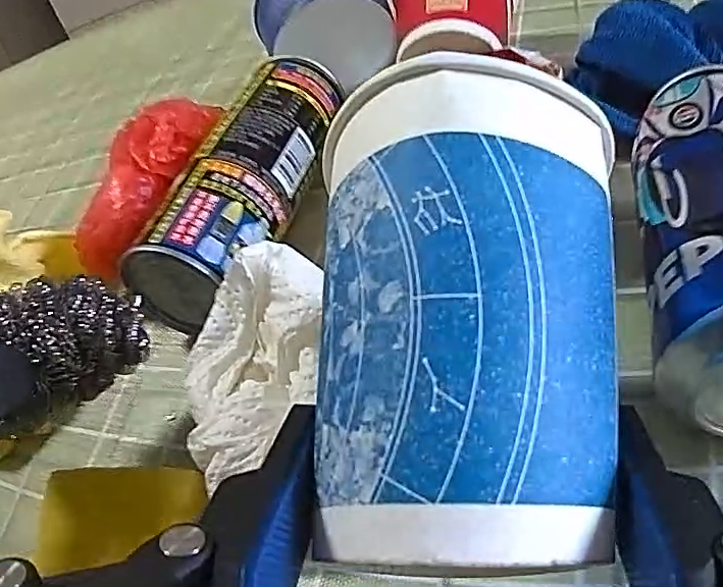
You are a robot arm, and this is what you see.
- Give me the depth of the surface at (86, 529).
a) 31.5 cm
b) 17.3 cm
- b)
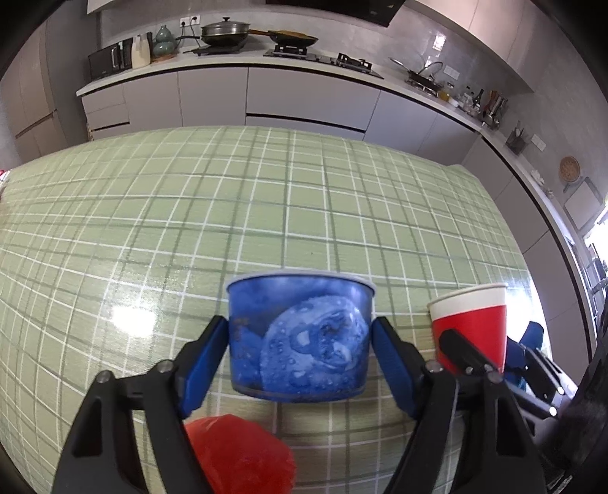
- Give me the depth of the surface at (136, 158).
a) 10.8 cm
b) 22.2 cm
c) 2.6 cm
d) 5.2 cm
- b)
